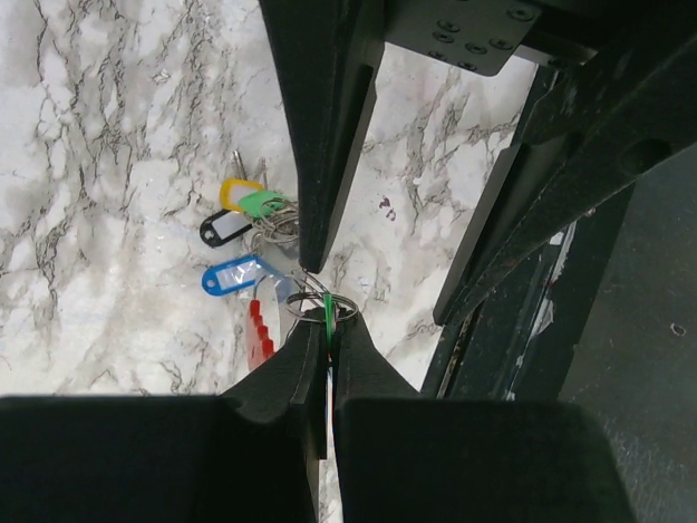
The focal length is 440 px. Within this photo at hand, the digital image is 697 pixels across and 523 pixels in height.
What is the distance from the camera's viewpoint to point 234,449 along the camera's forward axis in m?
0.046

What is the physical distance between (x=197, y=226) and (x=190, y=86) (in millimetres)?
97

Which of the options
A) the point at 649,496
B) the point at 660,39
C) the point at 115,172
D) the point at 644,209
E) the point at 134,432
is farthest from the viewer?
the point at 649,496

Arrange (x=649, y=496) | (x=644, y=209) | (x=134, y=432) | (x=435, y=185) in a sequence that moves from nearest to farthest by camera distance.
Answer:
(x=134, y=432) → (x=435, y=185) → (x=644, y=209) → (x=649, y=496)

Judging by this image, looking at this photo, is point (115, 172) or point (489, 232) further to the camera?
point (115, 172)

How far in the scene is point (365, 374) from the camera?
0.295 feet

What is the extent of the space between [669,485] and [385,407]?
67.4 centimetres

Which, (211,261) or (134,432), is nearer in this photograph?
(134,432)

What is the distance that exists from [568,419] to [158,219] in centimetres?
31.5

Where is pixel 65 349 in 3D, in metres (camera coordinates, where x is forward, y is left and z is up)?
(0.301, 0.195, -0.061)

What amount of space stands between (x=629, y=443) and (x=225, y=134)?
21.01 inches

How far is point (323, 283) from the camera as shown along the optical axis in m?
0.351

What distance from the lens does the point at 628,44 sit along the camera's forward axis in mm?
76

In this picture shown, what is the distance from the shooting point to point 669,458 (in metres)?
0.511

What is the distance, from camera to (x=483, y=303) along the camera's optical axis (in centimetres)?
40.4

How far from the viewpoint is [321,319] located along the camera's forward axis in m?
0.133

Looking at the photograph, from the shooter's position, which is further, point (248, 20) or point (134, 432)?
point (248, 20)

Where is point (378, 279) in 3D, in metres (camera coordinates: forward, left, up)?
(0.365, -0.025, -0.015)

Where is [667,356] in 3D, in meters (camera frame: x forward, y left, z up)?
(0.483, -0.362, -0.108)

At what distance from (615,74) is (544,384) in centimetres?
41.5

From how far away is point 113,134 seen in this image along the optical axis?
0.291 m

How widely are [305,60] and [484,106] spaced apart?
1.052ft

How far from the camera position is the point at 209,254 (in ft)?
1.052
